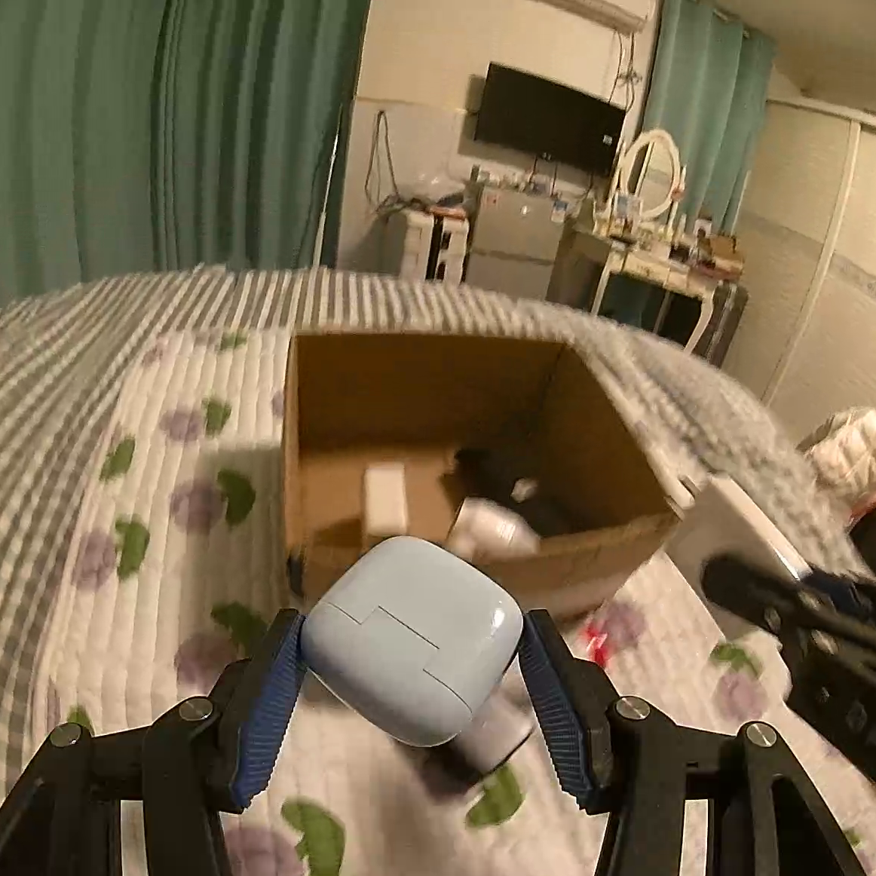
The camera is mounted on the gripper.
How wide is the pale blue rounded case where the fingers would close on it in cm? Just the number.
4.6
Of the two, the pale blue rounded case and the white block, which is closest to the camera?
pale blue rounded case
Of the open cardboard box and the white bottle, which has the smaller depth?
open cardboard box
